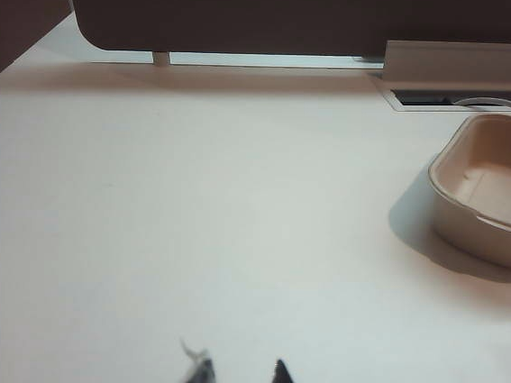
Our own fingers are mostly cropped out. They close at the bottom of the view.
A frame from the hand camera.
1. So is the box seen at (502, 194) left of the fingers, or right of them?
right
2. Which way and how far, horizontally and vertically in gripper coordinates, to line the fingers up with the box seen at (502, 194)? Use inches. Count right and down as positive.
8.1, 3.5
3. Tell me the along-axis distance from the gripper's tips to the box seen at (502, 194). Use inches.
10.7
